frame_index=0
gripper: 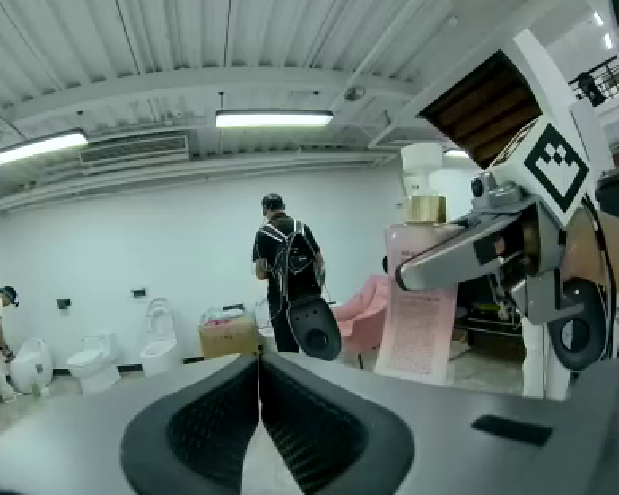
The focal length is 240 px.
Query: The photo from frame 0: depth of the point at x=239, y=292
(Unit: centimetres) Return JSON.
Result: {"result_cm": 311}
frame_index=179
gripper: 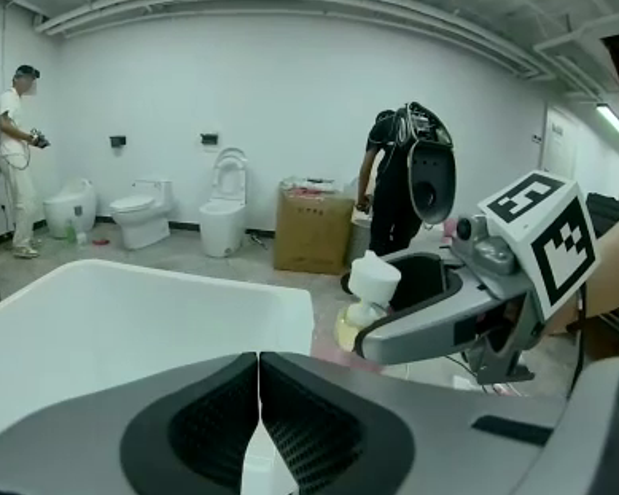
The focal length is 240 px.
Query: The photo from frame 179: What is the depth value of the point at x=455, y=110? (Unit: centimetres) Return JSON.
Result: {"result_cm": 252}
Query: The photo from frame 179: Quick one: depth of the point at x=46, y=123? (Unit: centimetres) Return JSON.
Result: {"result_cm": 160}
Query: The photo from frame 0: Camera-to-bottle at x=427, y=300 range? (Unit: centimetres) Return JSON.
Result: {"result_cm": 17}
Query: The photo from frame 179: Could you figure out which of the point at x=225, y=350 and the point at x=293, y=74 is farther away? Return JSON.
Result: {"result": "point at x=293, y=74"}
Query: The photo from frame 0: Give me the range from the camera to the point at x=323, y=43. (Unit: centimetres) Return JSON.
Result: {"result_cm": 168}
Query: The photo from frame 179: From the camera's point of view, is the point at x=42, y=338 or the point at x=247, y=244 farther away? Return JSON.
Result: {"result": "point at x=247, y=244"}
